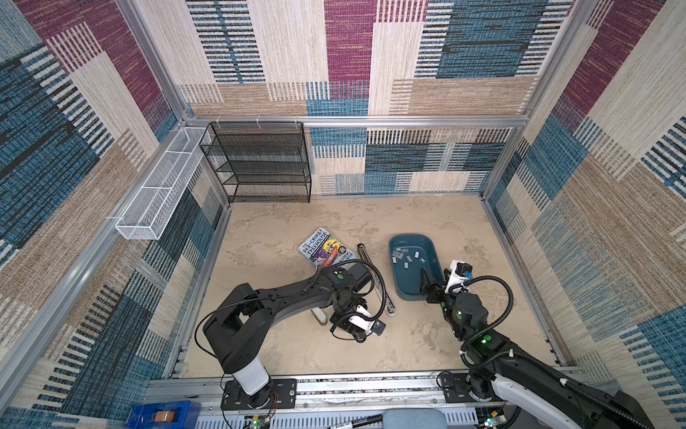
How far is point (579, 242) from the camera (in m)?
0.775
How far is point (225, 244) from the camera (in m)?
1.092
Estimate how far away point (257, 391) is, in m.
0.632
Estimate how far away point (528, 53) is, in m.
0.823
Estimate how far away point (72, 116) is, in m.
0.569
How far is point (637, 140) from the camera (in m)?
0.610
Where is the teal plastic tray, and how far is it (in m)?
(410, 253), 1.029 m
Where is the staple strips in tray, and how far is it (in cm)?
(398, 254), 102.8 cm
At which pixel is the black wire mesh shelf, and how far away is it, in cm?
(254, 159), 112.3 cm
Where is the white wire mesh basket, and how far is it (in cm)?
(143, 220), 70.6 cm
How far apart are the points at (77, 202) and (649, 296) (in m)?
1.256
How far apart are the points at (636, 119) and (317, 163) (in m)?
0.943
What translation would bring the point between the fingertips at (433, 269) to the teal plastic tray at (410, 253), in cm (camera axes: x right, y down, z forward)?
-2.1, -2.6, 20.5
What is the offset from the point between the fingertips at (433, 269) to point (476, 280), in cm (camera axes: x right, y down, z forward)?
5.8, 0.0, -15.1
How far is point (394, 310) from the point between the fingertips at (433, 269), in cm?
19.2
